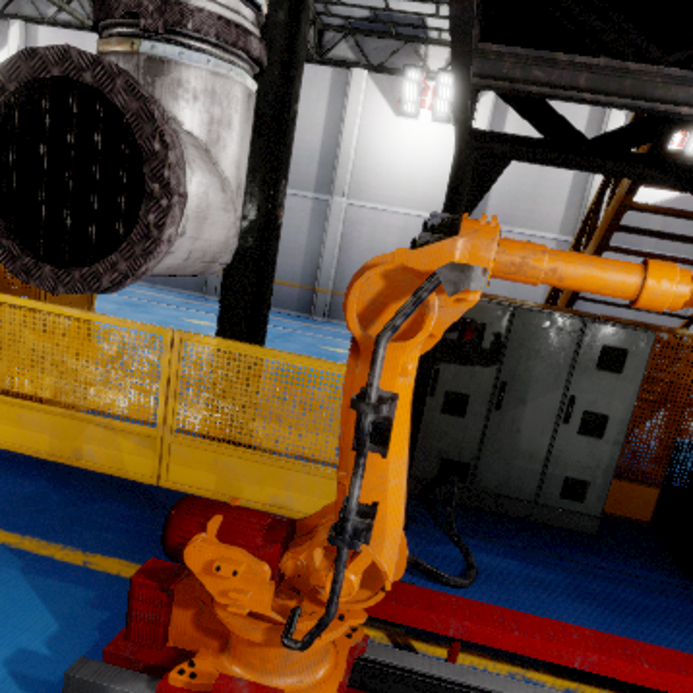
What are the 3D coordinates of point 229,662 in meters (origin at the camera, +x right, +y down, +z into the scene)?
(-0.55, 1.49, 2.73)

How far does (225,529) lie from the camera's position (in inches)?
101

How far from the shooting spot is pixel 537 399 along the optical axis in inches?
250

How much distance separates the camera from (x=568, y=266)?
2.42 metres

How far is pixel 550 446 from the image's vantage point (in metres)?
6.39

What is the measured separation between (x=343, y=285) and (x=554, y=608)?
17.6 metres

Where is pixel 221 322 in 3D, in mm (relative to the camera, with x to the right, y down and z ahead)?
(-1288, -199, 6486)

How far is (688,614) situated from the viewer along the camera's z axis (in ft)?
16.3

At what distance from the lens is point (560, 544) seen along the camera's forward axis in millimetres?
5994

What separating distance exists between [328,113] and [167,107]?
67.3ft

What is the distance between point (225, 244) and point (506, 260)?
3.50 feet

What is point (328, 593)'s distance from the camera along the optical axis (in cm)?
246

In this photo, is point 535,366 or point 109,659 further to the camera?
point 535,366

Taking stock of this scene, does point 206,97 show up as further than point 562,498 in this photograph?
No

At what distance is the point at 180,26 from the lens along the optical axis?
6.11ft

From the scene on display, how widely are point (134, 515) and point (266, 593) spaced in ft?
9.85

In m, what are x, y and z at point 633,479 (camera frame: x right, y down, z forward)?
(3.29, 1.56, 6.93)

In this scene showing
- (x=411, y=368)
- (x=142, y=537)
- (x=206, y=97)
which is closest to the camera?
(x=206, y=97)

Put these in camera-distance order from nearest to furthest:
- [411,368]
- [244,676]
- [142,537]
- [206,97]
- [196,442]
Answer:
1. [206,97]
2. [411,368]
3. [244,676]
4. [142,537]
5. [196,442]

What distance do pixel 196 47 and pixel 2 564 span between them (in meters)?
3.70

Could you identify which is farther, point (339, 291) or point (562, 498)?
point (339, 291)

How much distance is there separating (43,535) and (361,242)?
704 inches

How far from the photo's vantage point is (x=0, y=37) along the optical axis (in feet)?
75.5
